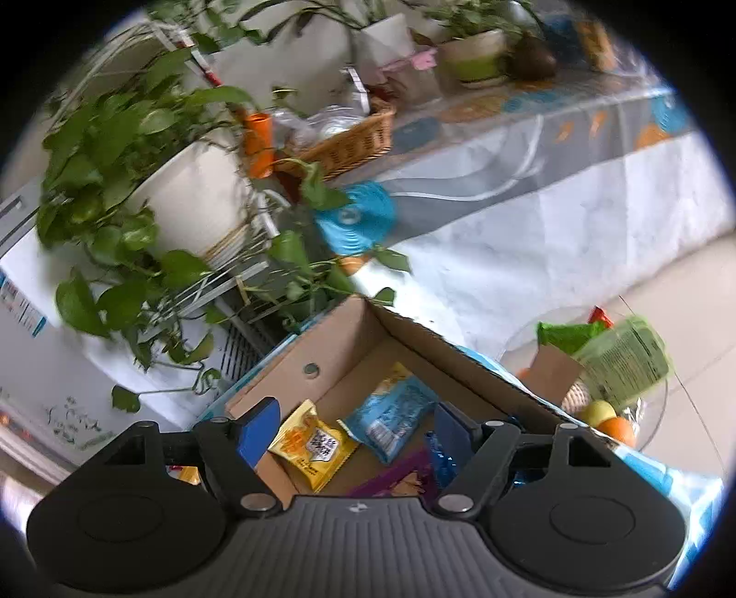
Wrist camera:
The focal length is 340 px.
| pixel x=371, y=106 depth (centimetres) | 49.3 |
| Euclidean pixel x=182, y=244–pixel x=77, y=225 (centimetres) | 13.3 |
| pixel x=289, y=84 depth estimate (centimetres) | 56.9 |
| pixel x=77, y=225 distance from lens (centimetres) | 25.6 |
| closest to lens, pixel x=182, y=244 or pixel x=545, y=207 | pixel x=182, y=244 |
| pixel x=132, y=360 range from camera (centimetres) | 44.1 |
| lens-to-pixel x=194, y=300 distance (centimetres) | 38.7 |
